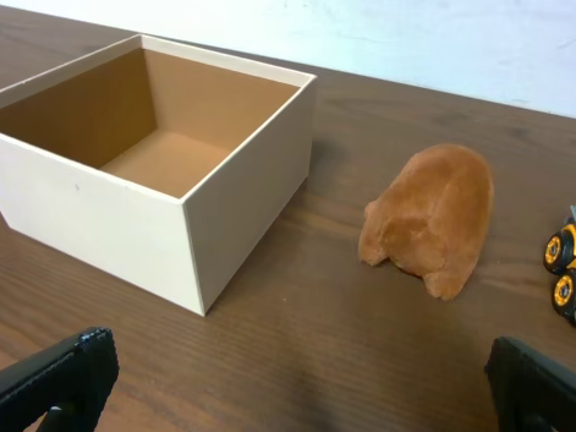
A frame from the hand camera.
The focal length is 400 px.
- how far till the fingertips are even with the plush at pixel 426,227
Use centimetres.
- 17 cm.
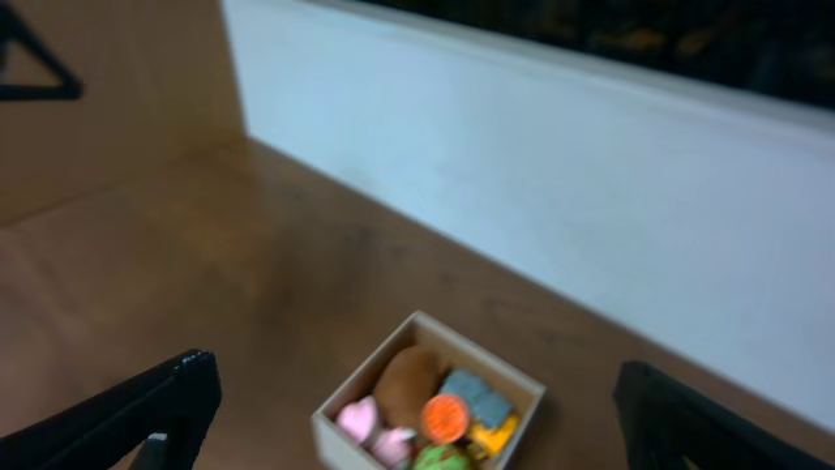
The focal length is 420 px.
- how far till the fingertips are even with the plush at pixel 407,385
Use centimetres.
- 31 cm.
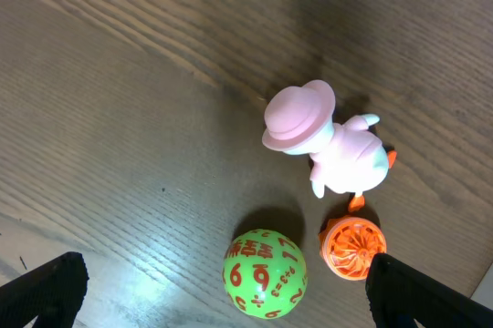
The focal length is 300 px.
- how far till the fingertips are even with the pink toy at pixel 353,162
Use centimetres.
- 13 cm.
